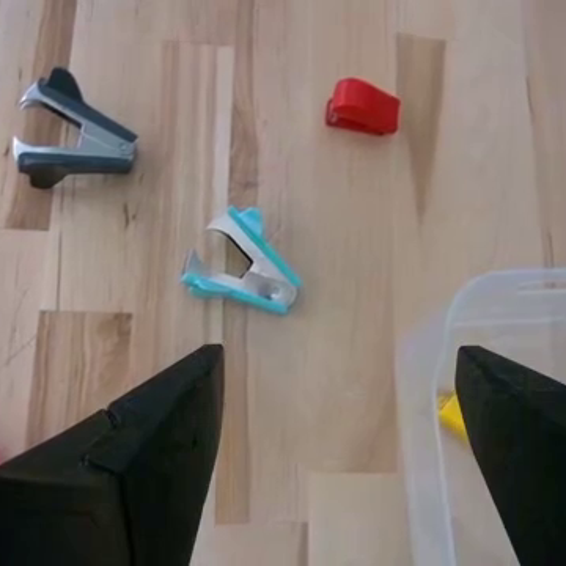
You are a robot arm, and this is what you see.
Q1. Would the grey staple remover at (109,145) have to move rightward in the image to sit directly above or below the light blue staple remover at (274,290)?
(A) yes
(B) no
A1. A

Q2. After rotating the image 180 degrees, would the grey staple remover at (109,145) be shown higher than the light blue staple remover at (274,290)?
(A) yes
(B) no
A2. B

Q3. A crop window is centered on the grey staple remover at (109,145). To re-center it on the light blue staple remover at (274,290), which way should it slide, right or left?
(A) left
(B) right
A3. B

